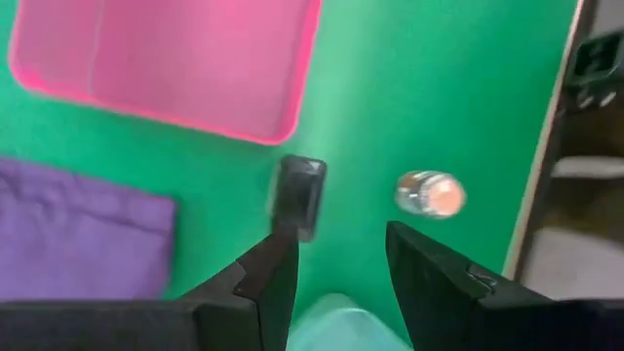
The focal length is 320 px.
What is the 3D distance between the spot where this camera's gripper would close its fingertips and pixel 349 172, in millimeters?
200

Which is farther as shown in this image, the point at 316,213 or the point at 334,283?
the point at 334,283

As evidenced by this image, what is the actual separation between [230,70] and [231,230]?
5.70 inches

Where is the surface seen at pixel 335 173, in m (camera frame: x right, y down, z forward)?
(0.020, -0.005, 0.304)

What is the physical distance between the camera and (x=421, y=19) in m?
0.311

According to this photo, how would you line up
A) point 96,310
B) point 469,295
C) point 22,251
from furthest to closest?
point 22,251 > point 469,295 > point 96,310

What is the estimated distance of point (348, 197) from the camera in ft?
1.008

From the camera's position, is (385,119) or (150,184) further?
(385,119)

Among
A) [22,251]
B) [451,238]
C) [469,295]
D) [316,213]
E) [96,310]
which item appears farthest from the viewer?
[451,238]

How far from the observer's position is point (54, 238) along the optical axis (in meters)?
0.253

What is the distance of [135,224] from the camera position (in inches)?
10.40

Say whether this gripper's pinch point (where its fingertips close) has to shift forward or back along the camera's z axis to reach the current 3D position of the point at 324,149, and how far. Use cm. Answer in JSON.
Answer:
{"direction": "forward", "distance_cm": 19.2}

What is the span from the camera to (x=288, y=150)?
0.296 metres

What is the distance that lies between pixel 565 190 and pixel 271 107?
33.1 centimetres

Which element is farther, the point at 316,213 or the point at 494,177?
the point at 494,177

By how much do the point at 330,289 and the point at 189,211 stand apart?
0.152 m

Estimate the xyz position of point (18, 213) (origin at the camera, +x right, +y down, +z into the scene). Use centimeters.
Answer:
(-23.7, 2.8, 25.0)

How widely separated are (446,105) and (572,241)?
213 millimetres

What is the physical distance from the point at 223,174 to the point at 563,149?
36.1 centimetres

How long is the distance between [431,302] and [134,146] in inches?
10.96

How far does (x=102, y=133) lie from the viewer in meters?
0.269

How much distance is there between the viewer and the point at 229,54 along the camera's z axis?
0.282 m

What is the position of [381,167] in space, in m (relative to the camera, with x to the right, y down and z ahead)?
(0.066, -0.011, 0.311)

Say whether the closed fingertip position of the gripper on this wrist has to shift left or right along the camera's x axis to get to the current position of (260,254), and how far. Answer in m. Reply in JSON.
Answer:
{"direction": "left", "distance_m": 0.023}

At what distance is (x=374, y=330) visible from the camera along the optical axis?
27.1cm

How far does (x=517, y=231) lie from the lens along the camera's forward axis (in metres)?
0.340

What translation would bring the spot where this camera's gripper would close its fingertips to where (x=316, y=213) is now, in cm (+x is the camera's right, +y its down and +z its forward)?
(-0.9, 0.5, 11.2)
